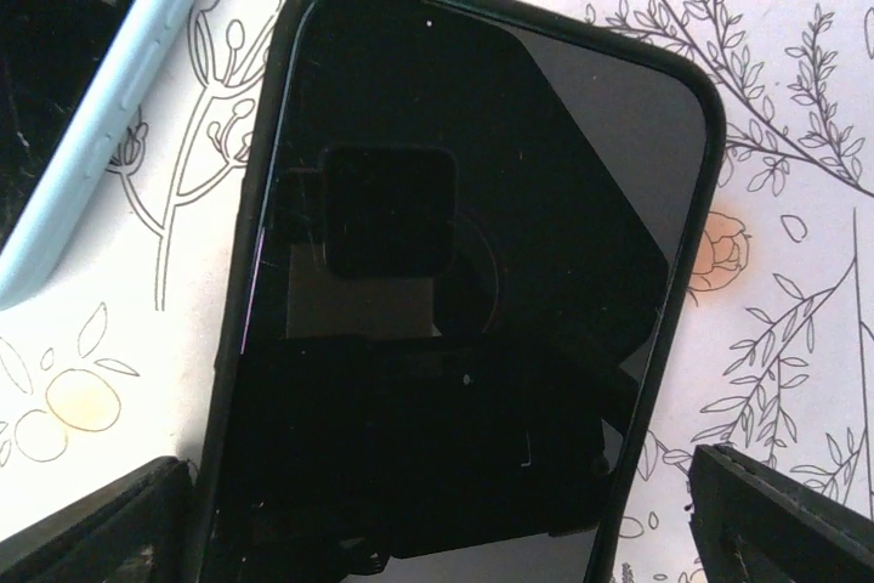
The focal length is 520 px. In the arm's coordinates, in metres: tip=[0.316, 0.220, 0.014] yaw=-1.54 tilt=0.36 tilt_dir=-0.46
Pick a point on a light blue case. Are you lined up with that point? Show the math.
Light blue case: at (16, 276)
Spot straight below the gripper: (441, 467)
Error right in the image ≈ -0.067 m
Error up in the image ≈ 0.040 m
Image right, in the arm's axes = (cos(yaw), sin(yaw)) = (cos(-1.54), sin(-1.54)) = (0.031, -1.000)
Image up, in the arm's axes = (-sin(yaw), cos(yaw)) = (1.000, 0.031)
Move = error right * image right + error up * image up = -0.067 * (0.031, -1.000) + 0.040 * (1.000, 0.031) = (0.038, 0.068) m
Goal = tip + move = (0.316, 0.220) + (0.038, 0.068) = (0.354, 0.288) m
Length of the move = sqrt(0.038^2 + 0.068^2) = 0.078 m
Lined up (within 0.02 m)? 0.078 >= 0.02, so no
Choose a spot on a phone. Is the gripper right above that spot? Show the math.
Phone: at (488, 145)
Spot straight below the gripper: (441, 467)
Error right in the image ≈ 0.009 m
Error up in the image ≈ 0.061 m
Image right, in the arm's axes = (cos(yaw), sin(yaw)) = (cos(-1.54), sin(-1.54)) = (0.031, -1.000)
Image up, in the arm's axes = (-sin(yaw), cos(yaw)) = (1.000, 0.031)
Move = error right * image right + error up * image up = 0.009 * (0.031, -1.000) + 0.061 * (1.000, 0.031) = (0.061, -0.007) m
Goal = tip + move = (0.316, 0.220) + (0.061, -0.007) = (0.377, 0.213) m
Length of the move = sqrt(0.061^2 + (-0.007)^2) = 0.061 m
Lined up (within 0.02 m)? 0.061 >= 0.02, so no
